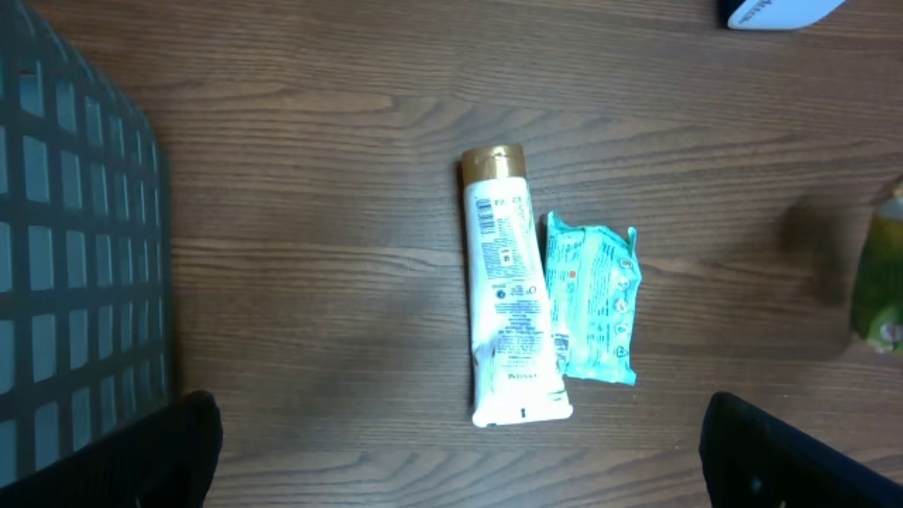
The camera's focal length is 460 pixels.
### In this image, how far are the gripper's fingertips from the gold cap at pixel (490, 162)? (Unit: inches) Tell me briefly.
Something like 10.2 in.

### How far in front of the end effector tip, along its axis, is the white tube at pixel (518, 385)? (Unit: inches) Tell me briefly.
Close to 7.6 in.

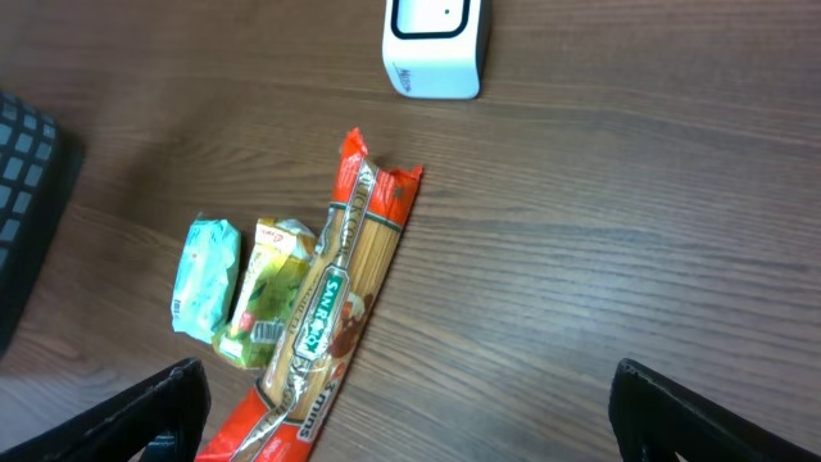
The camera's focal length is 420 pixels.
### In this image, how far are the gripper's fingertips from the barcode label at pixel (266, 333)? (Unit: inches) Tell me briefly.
Something like 12.4 in.

